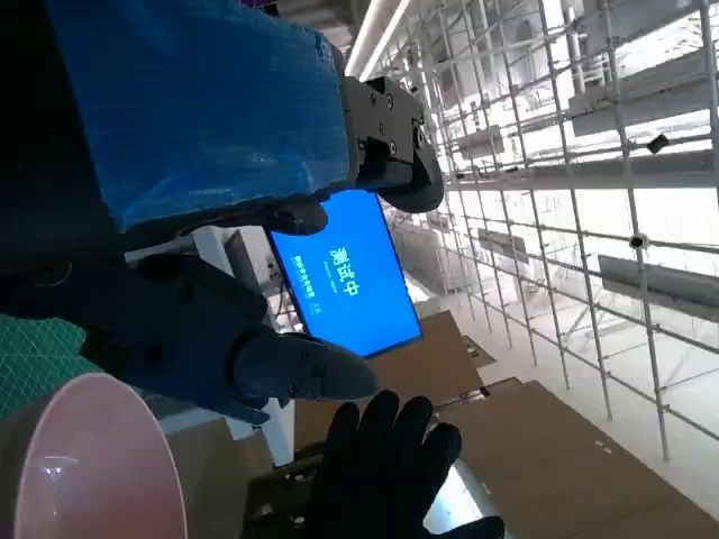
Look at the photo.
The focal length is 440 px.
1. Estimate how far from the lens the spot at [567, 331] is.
~3.978 metres.
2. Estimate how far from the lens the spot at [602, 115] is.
~3.006 metres.
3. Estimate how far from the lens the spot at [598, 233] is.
~3.418 metres.
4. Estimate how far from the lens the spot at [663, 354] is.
~3.146 metres.
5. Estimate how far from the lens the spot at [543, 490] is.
~2.644 metres.
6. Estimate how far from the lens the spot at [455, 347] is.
~3.995 metres.
